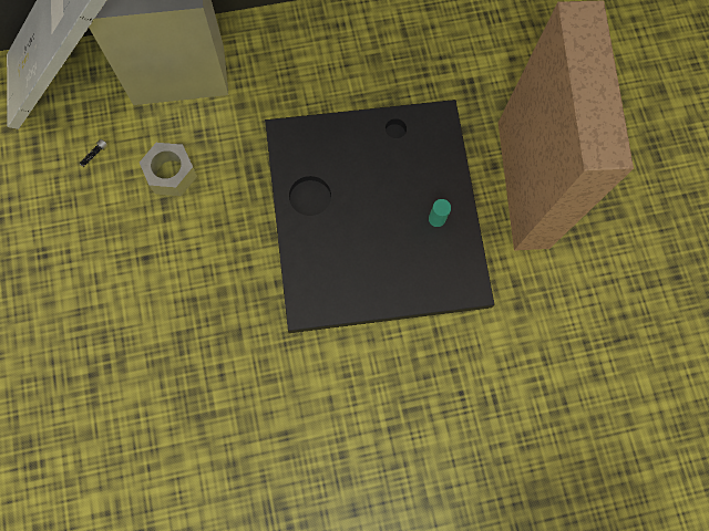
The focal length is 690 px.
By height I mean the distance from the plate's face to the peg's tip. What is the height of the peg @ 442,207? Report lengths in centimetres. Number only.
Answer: 2
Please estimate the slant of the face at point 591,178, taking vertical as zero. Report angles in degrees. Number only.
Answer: 0
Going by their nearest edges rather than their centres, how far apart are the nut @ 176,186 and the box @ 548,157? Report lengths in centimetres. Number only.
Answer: 22
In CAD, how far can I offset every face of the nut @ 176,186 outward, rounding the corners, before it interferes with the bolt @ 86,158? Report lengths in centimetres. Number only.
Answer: 3
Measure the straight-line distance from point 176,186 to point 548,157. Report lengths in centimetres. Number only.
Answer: 25
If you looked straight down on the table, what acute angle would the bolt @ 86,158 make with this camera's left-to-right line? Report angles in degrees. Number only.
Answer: 51
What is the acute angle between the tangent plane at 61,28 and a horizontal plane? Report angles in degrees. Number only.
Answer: 52
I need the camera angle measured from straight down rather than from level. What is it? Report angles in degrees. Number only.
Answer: 15
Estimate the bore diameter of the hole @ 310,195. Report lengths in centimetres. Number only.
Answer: 3
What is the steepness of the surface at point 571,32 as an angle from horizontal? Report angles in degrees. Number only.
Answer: 1
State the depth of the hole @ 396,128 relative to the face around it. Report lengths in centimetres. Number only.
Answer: 1
